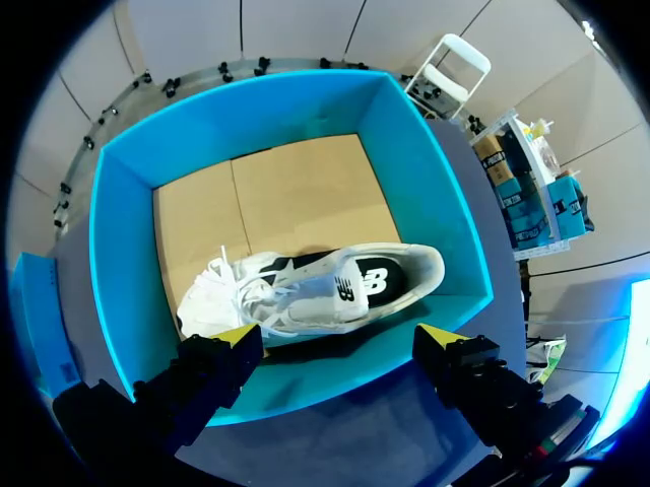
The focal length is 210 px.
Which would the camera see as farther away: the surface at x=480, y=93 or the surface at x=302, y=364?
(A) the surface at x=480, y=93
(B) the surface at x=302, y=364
A
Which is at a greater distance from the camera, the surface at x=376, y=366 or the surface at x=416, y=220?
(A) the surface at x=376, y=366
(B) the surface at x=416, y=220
B
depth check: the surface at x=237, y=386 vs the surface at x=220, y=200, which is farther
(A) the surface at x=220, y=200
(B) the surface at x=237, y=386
A
